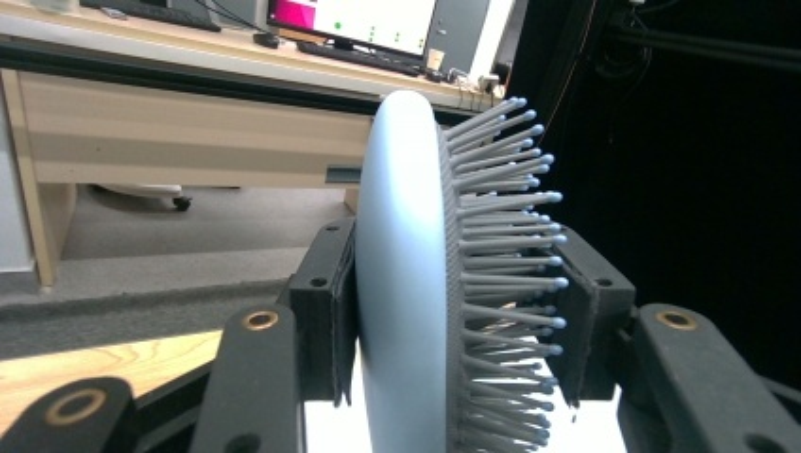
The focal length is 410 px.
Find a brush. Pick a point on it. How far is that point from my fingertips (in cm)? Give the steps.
Where the fingertips would meet: pixel (436, 253), depth ≈ 11.4 cm
Brush: pixel (458, 238), depth ≈ 8.5 cm
Ahead = object depth − fingertip depth = 8.5 − 11.4 = -2.9 cm
Right of the fingertips ≈ 0.2 cm
Down from the fingertips ≈ -0.5 cm
Distance = √(ahead² + right² + down²) = √((-2.9)² + 0.2² + (-0.5)²) = 2.9 cm
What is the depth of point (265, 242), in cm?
163.8
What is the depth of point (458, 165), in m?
0.099
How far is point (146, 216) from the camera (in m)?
1.607
